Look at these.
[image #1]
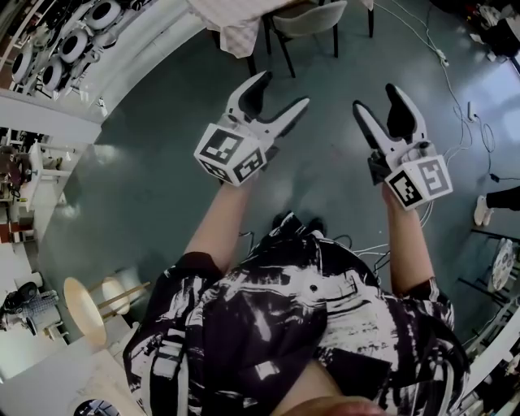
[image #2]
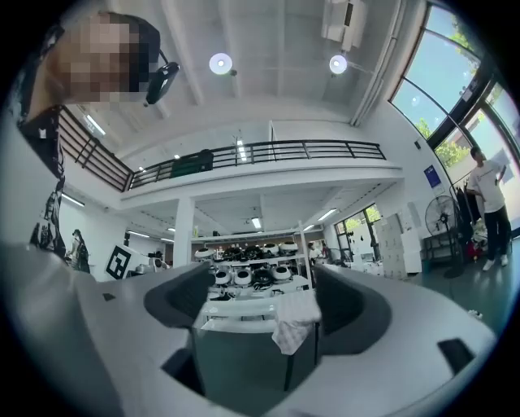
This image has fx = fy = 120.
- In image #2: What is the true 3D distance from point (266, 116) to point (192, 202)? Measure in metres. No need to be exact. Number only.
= 3.6
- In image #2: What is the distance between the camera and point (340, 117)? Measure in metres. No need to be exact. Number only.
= 3.5
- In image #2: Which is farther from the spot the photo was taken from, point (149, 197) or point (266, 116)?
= point (266, 116)
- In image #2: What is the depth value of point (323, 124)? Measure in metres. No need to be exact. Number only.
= 3.6
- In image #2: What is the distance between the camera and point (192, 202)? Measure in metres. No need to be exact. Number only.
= 2.5
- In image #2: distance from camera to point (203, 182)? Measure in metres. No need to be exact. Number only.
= 2.4
